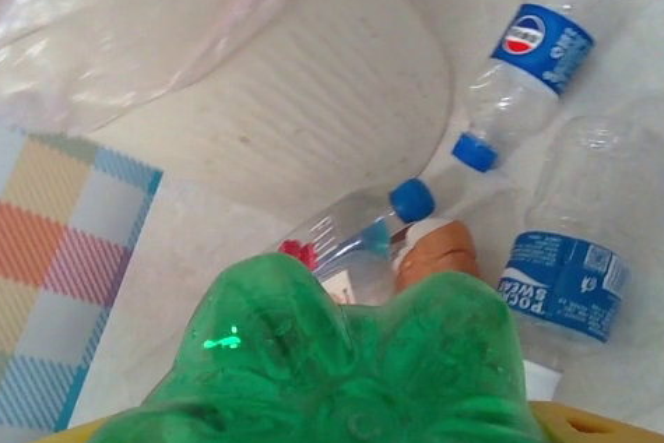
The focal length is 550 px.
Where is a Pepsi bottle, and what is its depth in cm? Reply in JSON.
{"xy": [572, 10], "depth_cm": 35.0}
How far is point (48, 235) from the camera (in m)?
0.714
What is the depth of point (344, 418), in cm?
5.9
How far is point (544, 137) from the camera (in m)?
0.390
